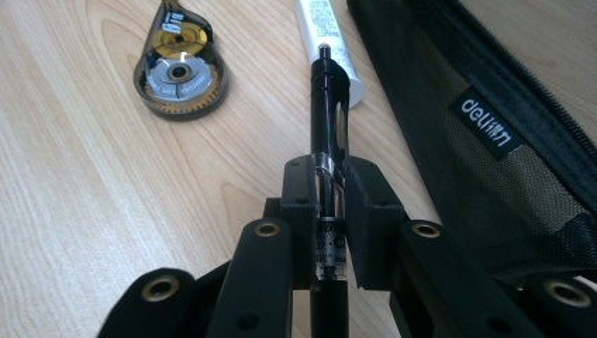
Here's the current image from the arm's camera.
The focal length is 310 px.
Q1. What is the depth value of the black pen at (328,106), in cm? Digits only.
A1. 11.0

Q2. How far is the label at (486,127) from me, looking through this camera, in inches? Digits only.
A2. 3.8

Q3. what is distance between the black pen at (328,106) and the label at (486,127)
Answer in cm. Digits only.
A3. 5.2

